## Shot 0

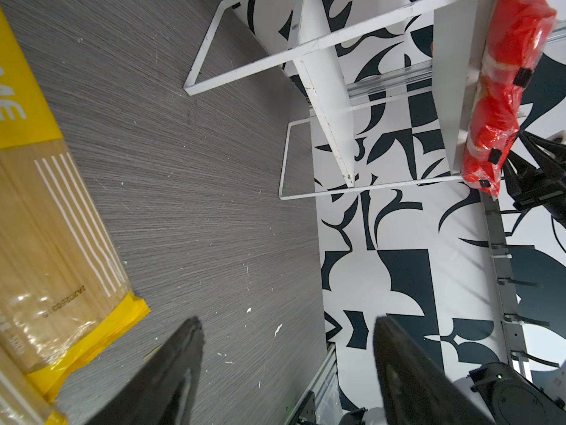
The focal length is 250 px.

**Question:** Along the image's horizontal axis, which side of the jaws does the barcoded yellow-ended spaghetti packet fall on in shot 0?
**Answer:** left

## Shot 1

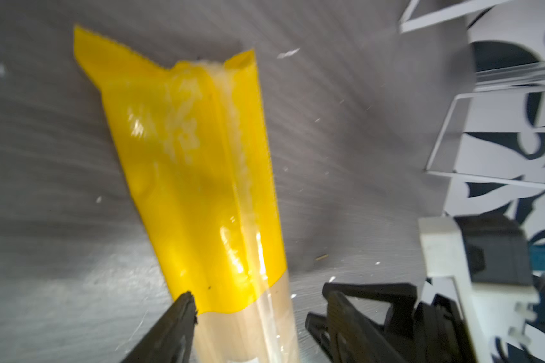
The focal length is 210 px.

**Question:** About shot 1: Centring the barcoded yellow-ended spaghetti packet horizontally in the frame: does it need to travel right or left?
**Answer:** right

